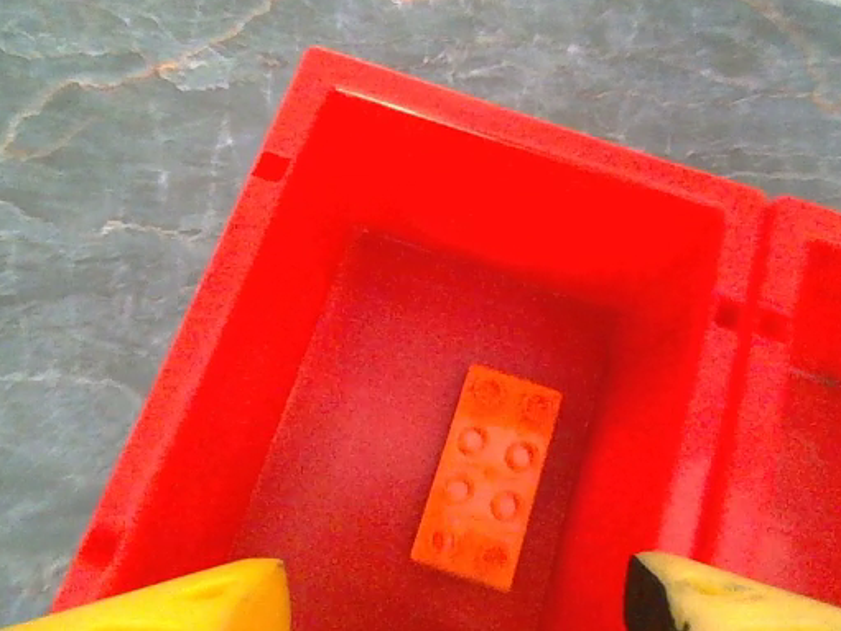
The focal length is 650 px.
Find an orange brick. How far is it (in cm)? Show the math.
Pixel: (486, 480)
Endpoints: (458, 575), (519, 377)
Span in pixels = √((519 − 458)² + (575 − 377)²) = 207 px
Physical span ≈ 6.4 cm
Distance = focal length × physical span / span in pixels = 650 × 6.4 / 207 = 20.1 cm
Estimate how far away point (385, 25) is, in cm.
25.5
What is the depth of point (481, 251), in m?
0.215
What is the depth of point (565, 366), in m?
0.222
